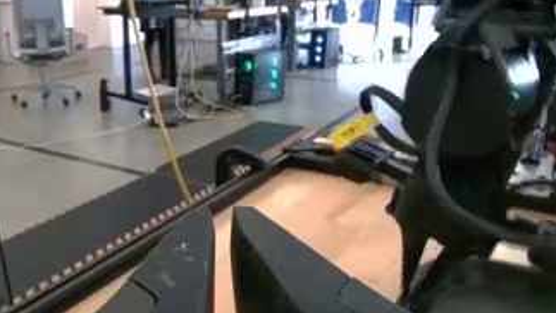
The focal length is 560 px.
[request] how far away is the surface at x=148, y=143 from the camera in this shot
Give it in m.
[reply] 3.62
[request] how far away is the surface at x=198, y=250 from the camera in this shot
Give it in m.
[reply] 0.08
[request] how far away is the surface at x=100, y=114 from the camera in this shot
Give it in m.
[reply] 4.24
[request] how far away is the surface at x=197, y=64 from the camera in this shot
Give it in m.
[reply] 4.88
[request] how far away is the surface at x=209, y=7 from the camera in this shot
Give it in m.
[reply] 4.49
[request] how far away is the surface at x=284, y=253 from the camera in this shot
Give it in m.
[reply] 0.08
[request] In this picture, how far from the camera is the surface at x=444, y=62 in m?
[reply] 0.34
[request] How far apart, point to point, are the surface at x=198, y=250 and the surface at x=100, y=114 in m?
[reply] 4.40
